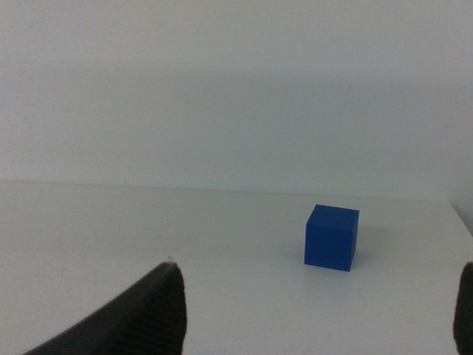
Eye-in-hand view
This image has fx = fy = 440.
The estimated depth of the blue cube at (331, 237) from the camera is 46.0 cm.
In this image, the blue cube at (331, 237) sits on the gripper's right.
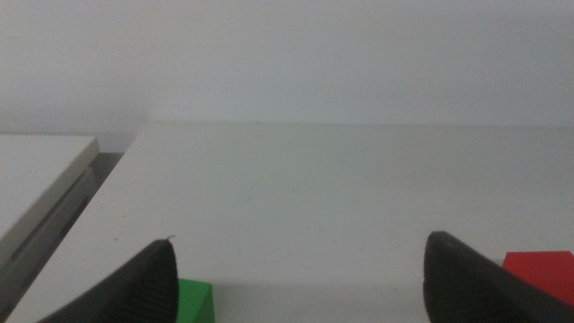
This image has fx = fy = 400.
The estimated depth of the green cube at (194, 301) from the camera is 26.7 cm.
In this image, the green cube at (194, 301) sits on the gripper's left.
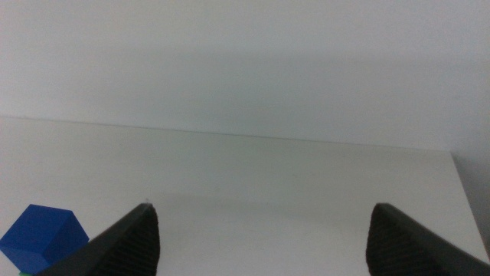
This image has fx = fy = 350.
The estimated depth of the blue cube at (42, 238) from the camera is 32.4 cm.
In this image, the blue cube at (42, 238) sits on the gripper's left.
